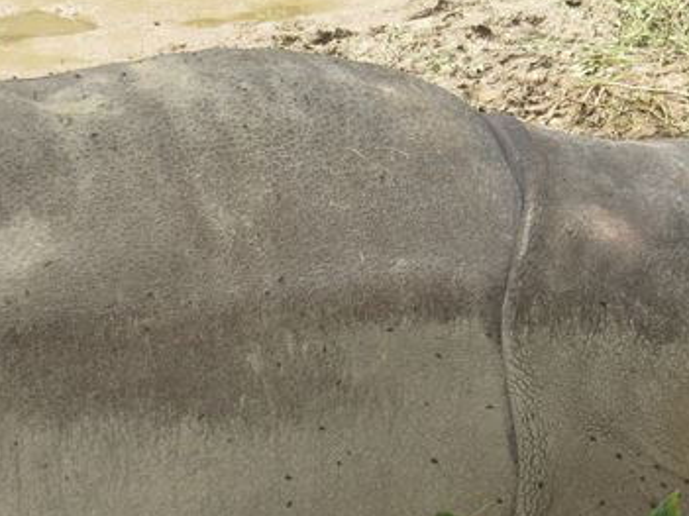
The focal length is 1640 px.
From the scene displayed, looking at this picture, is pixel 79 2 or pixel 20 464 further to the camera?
pixel 79 2

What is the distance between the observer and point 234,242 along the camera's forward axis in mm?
3078

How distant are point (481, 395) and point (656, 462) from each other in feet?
1.32

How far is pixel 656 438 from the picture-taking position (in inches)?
127

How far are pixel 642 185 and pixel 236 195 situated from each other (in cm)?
87

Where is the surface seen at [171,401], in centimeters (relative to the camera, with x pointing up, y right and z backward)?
(-27, -32, -305)

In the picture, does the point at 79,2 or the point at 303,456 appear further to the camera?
the point at 79,2

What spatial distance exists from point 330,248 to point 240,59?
56 cm

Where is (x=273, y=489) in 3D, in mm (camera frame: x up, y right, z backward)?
(-436, -132, -3095)

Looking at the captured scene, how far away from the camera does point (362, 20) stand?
658cm

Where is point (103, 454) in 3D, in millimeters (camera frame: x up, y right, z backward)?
(-363, -446, -3056)

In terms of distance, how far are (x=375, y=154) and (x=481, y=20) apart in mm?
3266

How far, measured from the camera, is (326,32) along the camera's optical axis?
6.43m

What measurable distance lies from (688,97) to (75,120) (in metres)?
2.82

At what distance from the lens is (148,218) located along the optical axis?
3.08 m

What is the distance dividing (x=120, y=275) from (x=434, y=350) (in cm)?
61

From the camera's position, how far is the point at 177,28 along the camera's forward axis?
6.67 m

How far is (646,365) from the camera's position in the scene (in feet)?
10.5

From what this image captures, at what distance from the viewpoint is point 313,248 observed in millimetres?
3090

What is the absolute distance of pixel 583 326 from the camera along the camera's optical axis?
10.4ft
